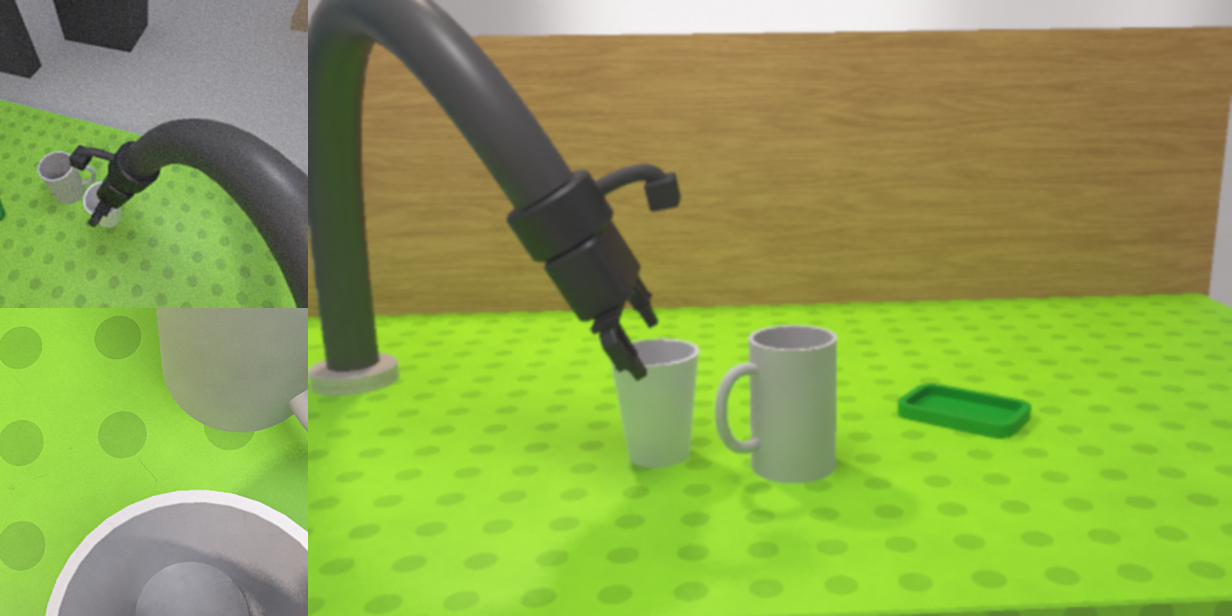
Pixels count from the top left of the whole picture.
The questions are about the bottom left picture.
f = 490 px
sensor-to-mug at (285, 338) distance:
13.8 centimeters
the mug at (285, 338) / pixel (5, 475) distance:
14.0 centimeters
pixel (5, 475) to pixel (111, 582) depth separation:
6.9 centimeters
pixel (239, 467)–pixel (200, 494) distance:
10.0 centimeters
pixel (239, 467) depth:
21.8 centimeters
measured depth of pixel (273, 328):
13.3 centimeters
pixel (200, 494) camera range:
12.1 centimeters
